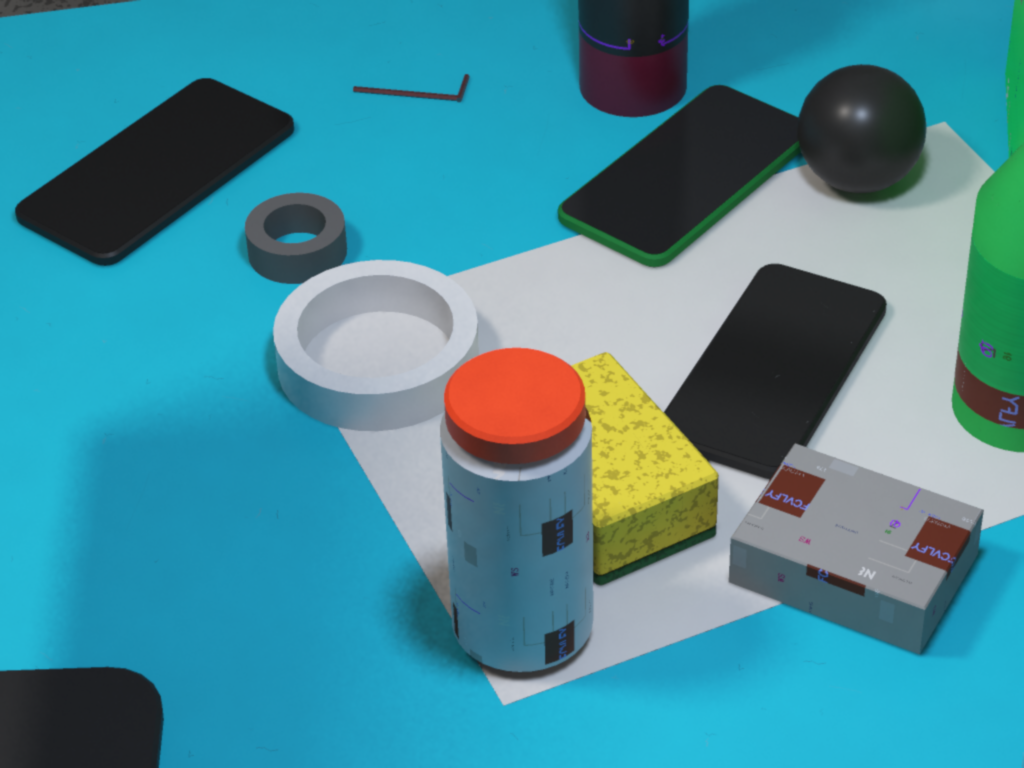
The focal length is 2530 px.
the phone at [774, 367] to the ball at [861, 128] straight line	14.7 cm
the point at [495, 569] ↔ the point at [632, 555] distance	10.1 cm
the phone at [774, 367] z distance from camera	121.9 cm
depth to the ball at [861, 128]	128.3 cm
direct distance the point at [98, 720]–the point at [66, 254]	32.8 cm
